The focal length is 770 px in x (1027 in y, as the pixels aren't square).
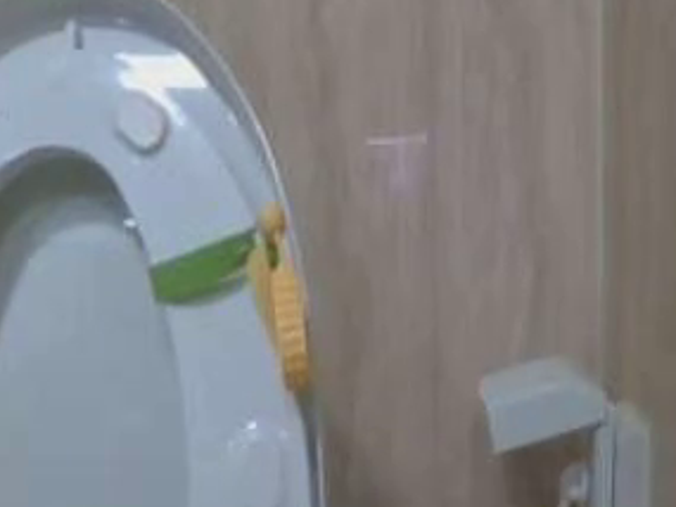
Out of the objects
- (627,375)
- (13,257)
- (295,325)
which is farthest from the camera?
(627,375)

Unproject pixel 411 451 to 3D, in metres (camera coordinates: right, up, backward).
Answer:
(0.084, -0.166, -0.849)

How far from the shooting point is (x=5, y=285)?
59.2 cm

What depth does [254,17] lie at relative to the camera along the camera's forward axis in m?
0.844

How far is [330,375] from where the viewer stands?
2.781ft

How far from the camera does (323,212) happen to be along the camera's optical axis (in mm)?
848

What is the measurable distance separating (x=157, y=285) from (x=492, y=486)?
18.11 inches

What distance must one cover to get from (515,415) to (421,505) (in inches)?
7.39

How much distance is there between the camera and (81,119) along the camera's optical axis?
0.577 metres

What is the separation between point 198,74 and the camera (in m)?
0.584

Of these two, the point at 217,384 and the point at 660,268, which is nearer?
the point at 217,384

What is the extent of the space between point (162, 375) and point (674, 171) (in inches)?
17.11

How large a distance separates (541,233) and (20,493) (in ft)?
1.790

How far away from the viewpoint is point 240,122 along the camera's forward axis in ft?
1.858

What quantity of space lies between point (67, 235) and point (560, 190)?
50.7 centimetres

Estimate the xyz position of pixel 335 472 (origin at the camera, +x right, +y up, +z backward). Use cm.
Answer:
(0.0, -18.3, -85.2)

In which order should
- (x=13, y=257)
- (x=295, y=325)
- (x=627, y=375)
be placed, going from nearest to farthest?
(x=295, y=325), (x=13, y=257), (x=627, y=375)

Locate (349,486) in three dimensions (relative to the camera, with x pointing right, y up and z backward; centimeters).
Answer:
(1.6, -19.5, -85.0)

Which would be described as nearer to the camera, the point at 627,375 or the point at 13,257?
the point at 13,257

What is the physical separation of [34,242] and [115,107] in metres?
0.100

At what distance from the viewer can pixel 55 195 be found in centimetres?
59.3

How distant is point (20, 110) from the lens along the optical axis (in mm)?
584
